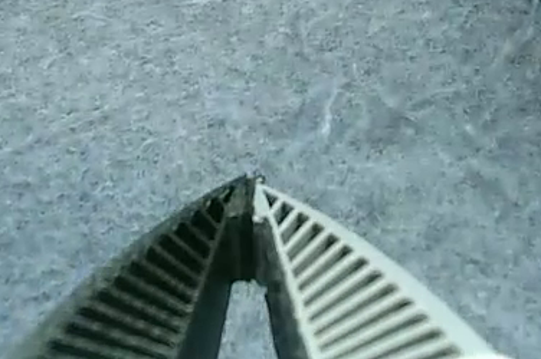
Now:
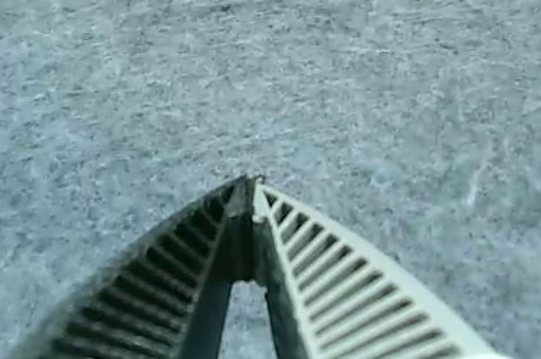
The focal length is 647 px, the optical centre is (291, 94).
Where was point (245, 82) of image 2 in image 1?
[89, 54]
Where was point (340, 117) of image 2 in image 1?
[189, 71]
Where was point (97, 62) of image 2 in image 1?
out of view
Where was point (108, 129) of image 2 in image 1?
out of view
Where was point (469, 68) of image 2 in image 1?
out of view
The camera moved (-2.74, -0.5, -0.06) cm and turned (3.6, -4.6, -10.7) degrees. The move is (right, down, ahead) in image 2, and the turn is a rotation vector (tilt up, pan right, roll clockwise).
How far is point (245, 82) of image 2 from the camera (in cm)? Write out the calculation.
Same point in image 1: (89, 54)
Lens distortion: small
With the camera's turn undone = (89, 54) rotated by (-3.6, 4.6, 10.7) degrees = (152, 64)
Disparity in x = 152 - 245 = -93 px
Pixels from centre = 152 - 291 = -139 px
Depth = (focal length * move right - pixels from centre * move ahead) / disparity = (647 * (-2.74) - (-139) * (-0.06)) / (-93) = (-1772.78 - 8.34) / (-93) = -1781.12 / (-93) = 19.2 cm
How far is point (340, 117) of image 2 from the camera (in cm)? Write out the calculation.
Same point in image 1: (189, 71)
Lens distortion: small
With the camera's turn undone = (189, 71) rotated by (-3.6, 4.6, 10.7) degrees = (244, 98)
Disparity in x = 244 - 340 = -96 px
Pixels from centre = 244 - 291 = -47 px
Depth = (focal length * move right - pixels from centre * move ahead) / disparity = (647 * (-2.74) - (-47) * (-0.06)) / (-96) = (-1772.78 - 2.82) / (-96) = -1775.6 / (-96) = 18.5 cm
